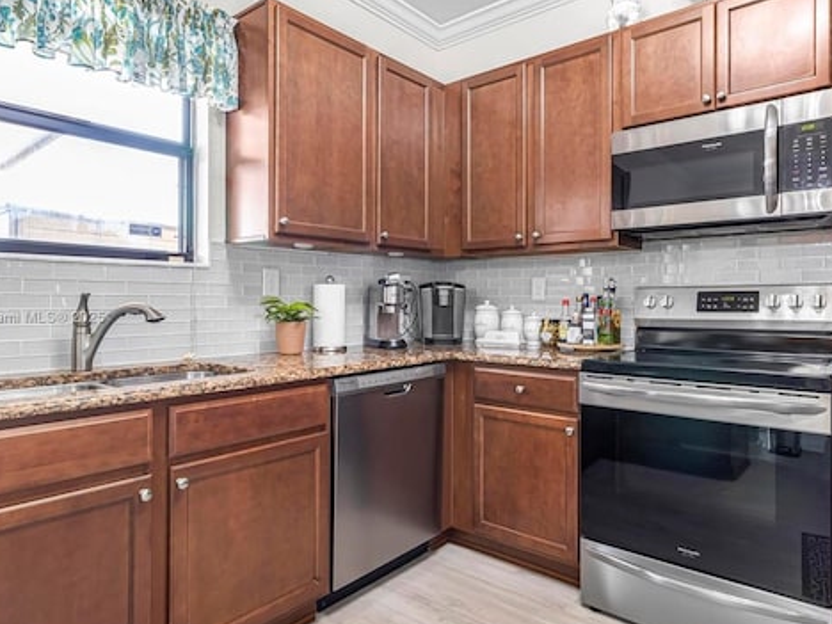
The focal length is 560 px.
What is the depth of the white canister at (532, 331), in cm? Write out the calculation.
Edges: (533, 313), (530, 348)
True size ≈ 17.8 cm
Size in pixels = sqrt((533 - 530)^2 + (348 - 313)^2) = 35 px
Depth = focal length * true size / size in pixels = 560 * 17.8 / 35 = 284.8 cm
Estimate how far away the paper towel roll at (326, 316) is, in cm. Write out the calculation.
Edges: (329, 281), (329, 352)
True size ≈ 33.2 cm
Size in pixels = 352 - 281 = 71 px
Depth = focal length * true size / size in pixels = 560 * 33.2 / 71 = 261.9 cm
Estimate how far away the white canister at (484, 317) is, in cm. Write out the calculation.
Edges: (484, 300), (484, 337)
True size ≈ 19.8 cm
Size in pixels = 337 - 300 = 37 px
Depth = focal length * true size / size in pixels = 560 * 19.8 / 37 = 299.7 cm
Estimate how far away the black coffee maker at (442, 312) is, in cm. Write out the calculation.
Edges: (442, 281), (442, 342)
True size ≈ 32.8 cm
Size in pixels = 342 - 281 = 61 px
Depth = focal length * true size / size in pixels = 560 * 32.8 / 61 = 301.1 cm
